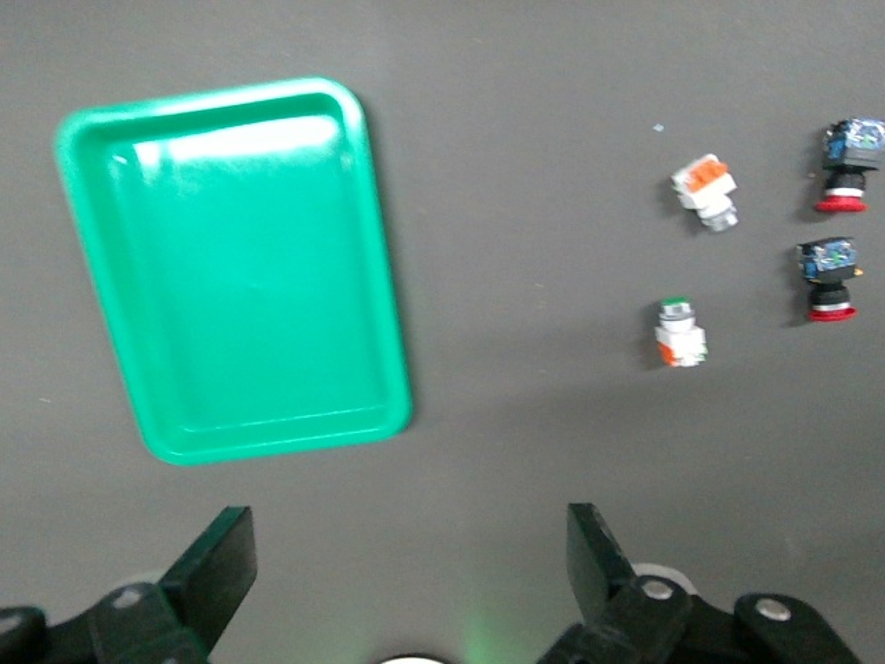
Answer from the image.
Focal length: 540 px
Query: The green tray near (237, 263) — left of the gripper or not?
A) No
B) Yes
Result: B
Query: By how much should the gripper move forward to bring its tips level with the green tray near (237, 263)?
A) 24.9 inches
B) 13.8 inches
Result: B
